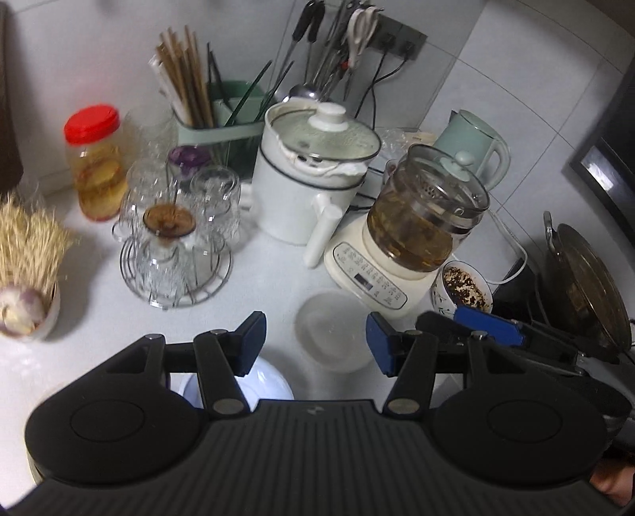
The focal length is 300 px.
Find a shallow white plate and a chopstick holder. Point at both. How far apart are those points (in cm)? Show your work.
Shallow white plate: pixel (333, 332), depth ≈ 41.0 cm
Chopstick holder: pixel (214, 119), depth ≈ 42.6 cm
Gap in the image plane ≈ 37.2 cm
Depth gap = 42.6 - 41.0 = 1.6 cm
Total distance = sqrt(gap in the image plane^2 + depth gap^2) = sqrt(37.2^2 + 1.6^2) = 37.2 cm
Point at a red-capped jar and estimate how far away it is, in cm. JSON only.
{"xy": [97, 163], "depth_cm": 34.0}
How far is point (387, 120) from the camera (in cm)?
82.8
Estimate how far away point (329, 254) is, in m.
0.460
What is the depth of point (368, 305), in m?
0.420
